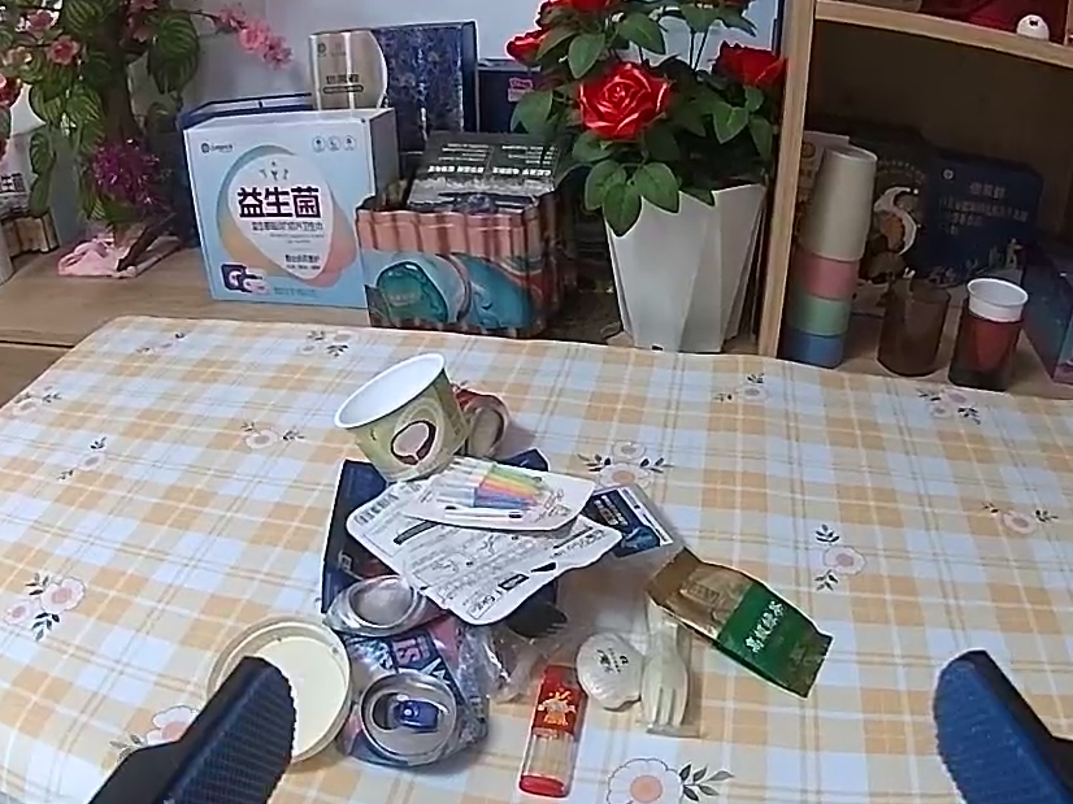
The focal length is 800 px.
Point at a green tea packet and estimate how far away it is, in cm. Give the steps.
Position in the image: (752, 624)
Edges: (664, 566), (820, 670)
Span in pixels = √((820 − 664)² + (670 − 566)²) = 187 px
Real span ≈ 11.5 cm
Depth = focal length × real span ÷ span in pixels = 800 × 11.5 ÷ 187 = 49.2 cm
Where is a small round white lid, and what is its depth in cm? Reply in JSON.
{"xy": [609, 655], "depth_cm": 44.3}
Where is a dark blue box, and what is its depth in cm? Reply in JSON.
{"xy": [346, 539], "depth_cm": 48.8}
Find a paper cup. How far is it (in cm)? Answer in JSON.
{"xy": [402, 418], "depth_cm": 50.0}
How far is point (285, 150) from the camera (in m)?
0.833
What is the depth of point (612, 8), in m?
0.622
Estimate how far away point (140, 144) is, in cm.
103.1
